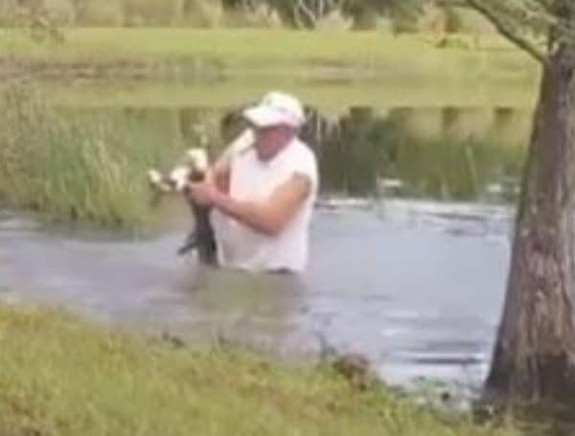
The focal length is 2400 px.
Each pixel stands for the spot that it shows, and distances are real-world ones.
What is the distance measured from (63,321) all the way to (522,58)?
50.2 m

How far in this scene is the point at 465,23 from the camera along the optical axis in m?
17.3

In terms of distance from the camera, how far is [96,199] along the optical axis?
2173cm

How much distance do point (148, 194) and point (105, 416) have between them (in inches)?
521

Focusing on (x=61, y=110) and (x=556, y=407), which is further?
(x=61, y=110)

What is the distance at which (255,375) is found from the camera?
1122cm

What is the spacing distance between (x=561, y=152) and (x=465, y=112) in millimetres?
33953

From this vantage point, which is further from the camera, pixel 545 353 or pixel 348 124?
pixel 348 124

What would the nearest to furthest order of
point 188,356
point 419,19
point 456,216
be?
point 188,356 < point 419,19 < point 456,216

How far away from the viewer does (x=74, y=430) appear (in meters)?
8.54

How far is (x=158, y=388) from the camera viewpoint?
9.84m

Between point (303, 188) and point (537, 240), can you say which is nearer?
point (537, 240)

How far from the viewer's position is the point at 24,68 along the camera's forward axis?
2941cm

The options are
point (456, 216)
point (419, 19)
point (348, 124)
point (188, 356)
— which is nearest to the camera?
point (188, 356)

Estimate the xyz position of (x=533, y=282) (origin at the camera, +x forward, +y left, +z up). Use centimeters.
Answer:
(1288, -132, -34)

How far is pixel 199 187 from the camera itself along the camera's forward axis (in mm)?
16031

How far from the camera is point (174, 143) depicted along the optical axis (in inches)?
1054

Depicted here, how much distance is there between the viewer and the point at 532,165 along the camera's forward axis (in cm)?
1298

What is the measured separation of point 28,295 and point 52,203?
226 inches

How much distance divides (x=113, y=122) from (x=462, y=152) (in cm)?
1012

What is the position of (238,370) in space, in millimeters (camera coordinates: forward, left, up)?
(11328, 233, -720)

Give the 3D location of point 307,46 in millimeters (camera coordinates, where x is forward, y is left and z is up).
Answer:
(58656, -481, 4199)

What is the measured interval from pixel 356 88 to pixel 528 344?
3945 centimetres
